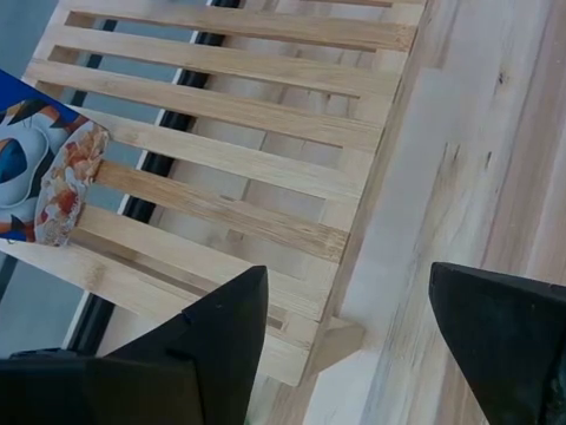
In the approach direction, what's the distance between the fingertips and the blue box seen at (x=2, y=154), in inches?
3.0 in.
The blue box seen at (x=2, y=154) right of the gripper?
No.
How far vertically does the blue box seen at (x=2, y=154) sit from the gripper's forward line, in the gripper's own frame, in inches?
Up 0.9 in.
